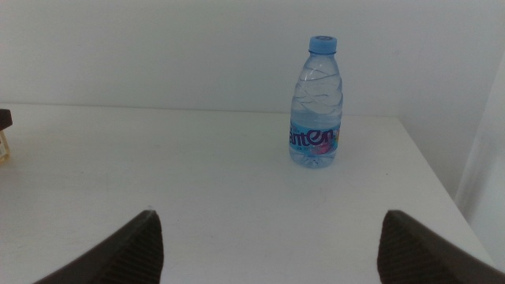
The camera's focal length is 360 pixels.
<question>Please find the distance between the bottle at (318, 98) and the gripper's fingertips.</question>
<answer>33.0 centimeters.</answer>
